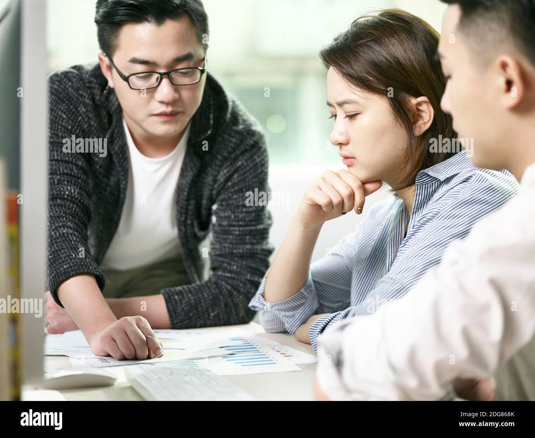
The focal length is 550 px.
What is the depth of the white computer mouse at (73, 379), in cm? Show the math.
Opposite edges: (38, 385), (117, 379)
Real size ≈ 11.9 cm
Size in the image = √((117 - 38)² + (385 - 379)²) = 79 px
Distance = focal length × real size / size in the image = 550 × 11.9 / 79 = 82.8 cm
